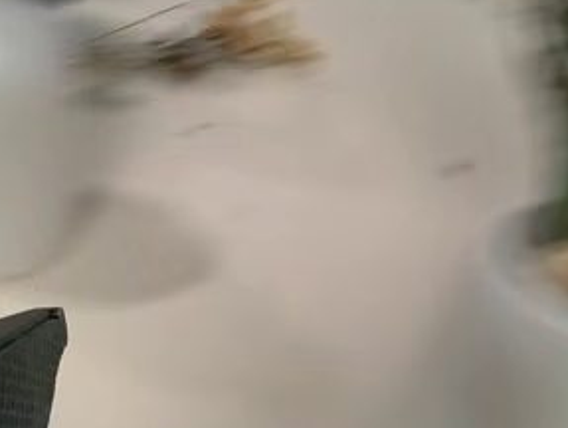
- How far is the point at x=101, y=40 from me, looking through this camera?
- The point at x=101, y=40 sits about 49.5cm away.
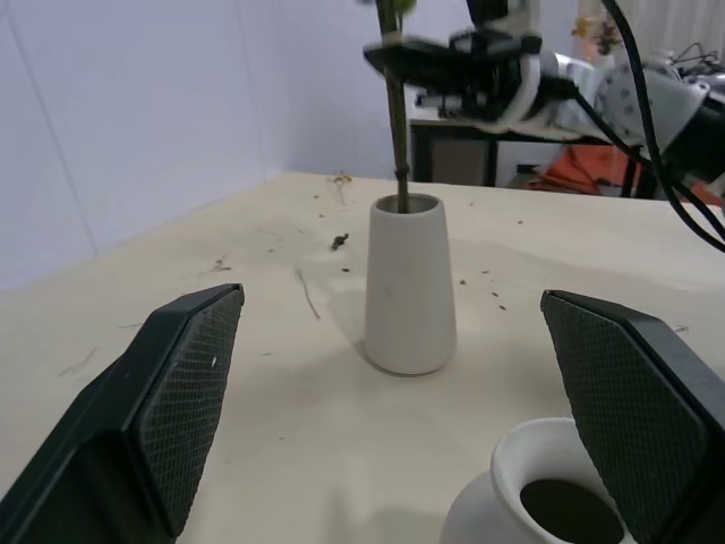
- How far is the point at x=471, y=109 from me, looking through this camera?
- The point at x=471, y=109 sits about 32.8cm away.
